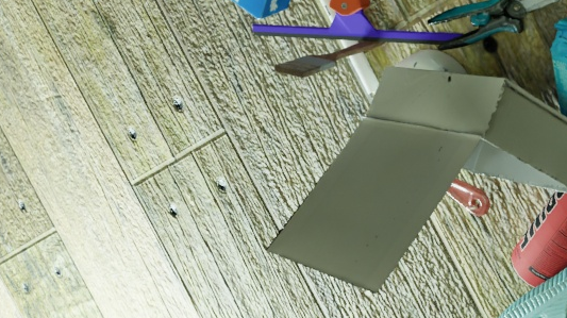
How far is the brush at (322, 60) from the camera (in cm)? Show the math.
Edge pixels: (276, 72), (382, 43)
True size across the line of sight ≈ 11.7 cm
Size in the image = sqrt((382 - 276)^2 + (72 - 43)^2) = 110 px
Focal length ≈ 980 px
Depth = focal length * true size / size in the image = 980 * 11.7 / 110 = 104.2 cm
